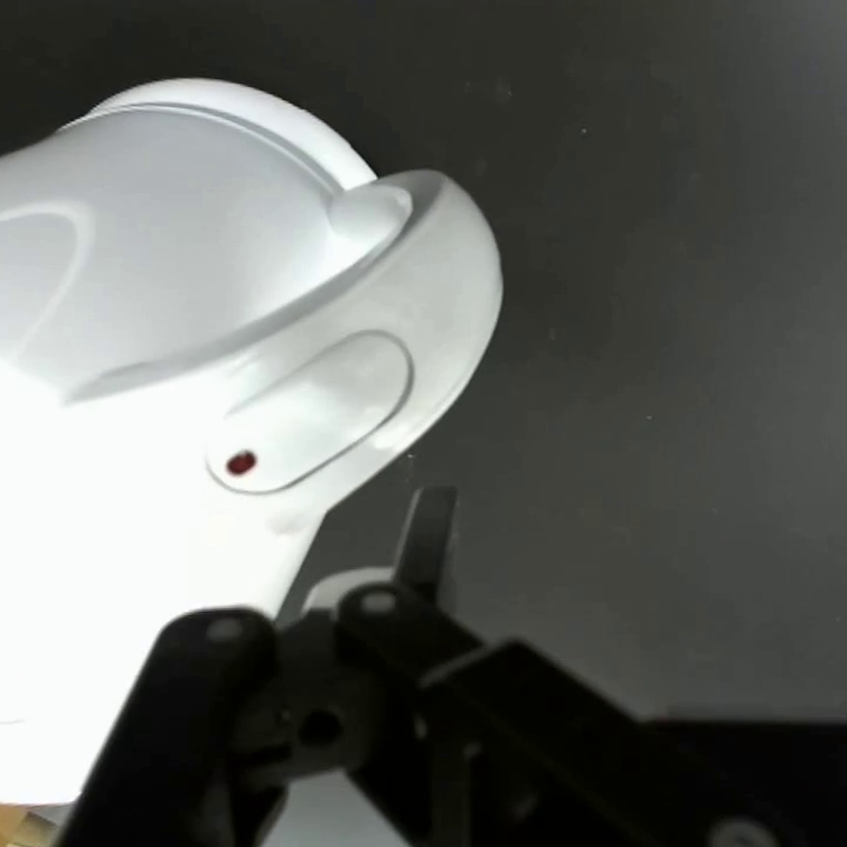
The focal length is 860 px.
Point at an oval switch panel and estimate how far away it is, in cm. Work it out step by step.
Position in the image: (327, 406)
Edge pixels: (215, 477), (407, 357)
Size in the image = √((407 − 215)² + (477 − 357)²) = 226 px
Real size ≈ 4.0 cm
Depth = focal length × real size / size in the image = 860 × 4.0 / 226 = 15.2 cm
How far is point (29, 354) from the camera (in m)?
0.15
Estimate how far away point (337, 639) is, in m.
0.11
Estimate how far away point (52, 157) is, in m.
0.22
